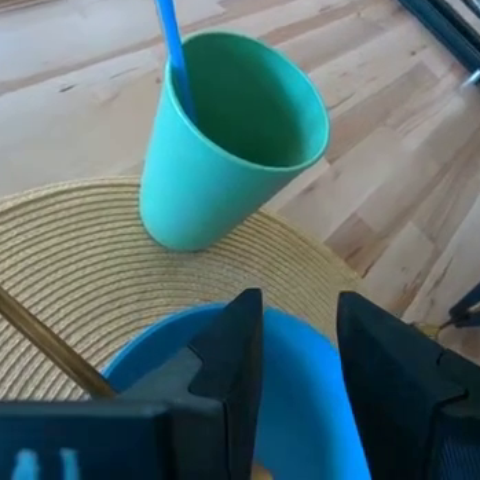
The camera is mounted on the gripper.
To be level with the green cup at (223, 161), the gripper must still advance 10 cm.
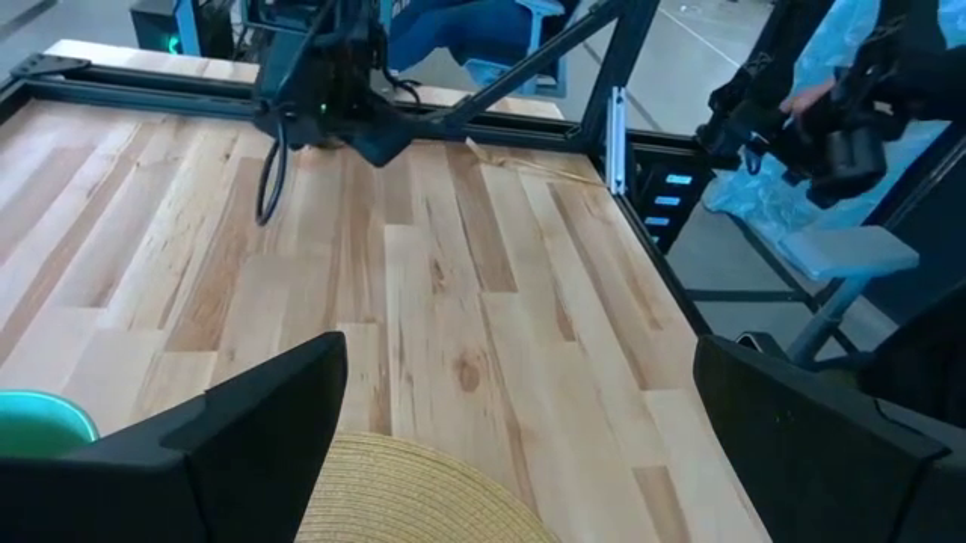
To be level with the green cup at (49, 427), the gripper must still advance 9 cm.
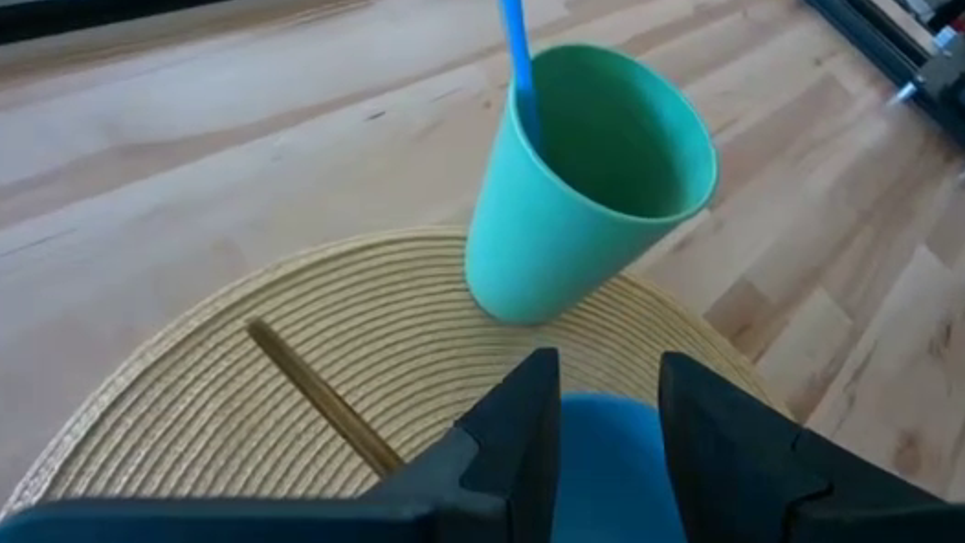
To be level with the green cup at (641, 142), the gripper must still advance 18 cm.
